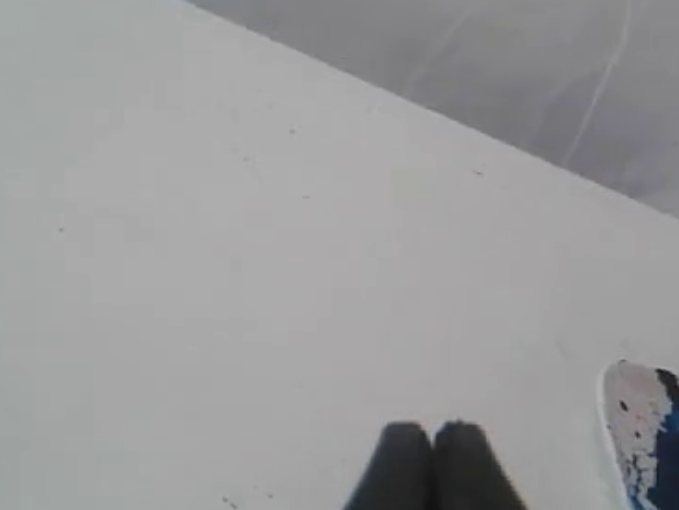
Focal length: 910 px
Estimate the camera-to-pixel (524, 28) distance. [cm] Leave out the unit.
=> 74.9
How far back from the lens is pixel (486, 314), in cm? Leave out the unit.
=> 49.8
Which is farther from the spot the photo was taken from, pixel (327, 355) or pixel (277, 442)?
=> pixel (327, 355)
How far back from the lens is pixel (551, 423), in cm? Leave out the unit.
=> 43.9
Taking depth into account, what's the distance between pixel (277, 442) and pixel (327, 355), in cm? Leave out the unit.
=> 6.5
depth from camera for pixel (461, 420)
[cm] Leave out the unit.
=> 42.5
